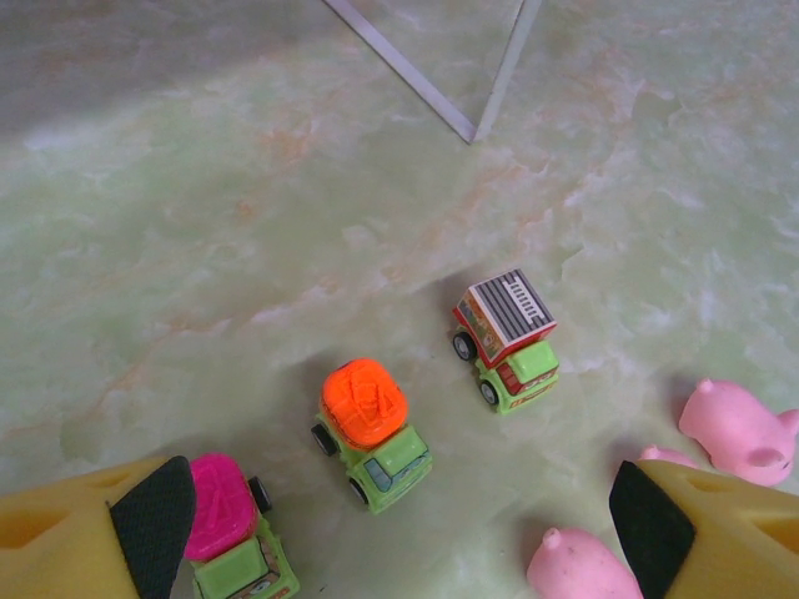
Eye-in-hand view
Q: Which object is closer to the gripper's fingertips, the grey-topped truck at (506, 336) or the orange-topped truck at (370, 431)?
A: the orange-topped truck
Q: Would a leftward move of the gripper carry it toward the magenta-topped truck at (231, 530)? True or false?
A: true
Q: To avoid the magenta-topped truck at (231, 530), does the gripper need to move down or up in the image?
A: up
